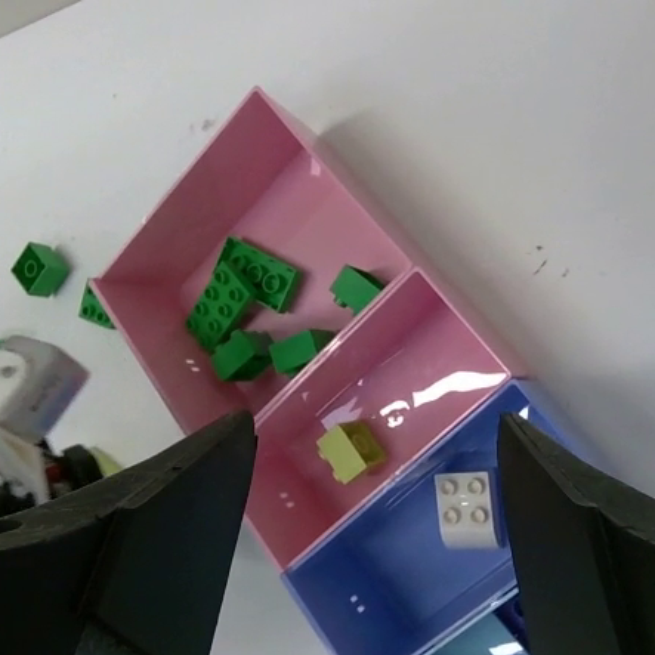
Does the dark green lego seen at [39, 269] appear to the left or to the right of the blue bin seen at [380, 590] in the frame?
Left
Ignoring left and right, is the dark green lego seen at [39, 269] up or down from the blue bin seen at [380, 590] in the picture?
Up
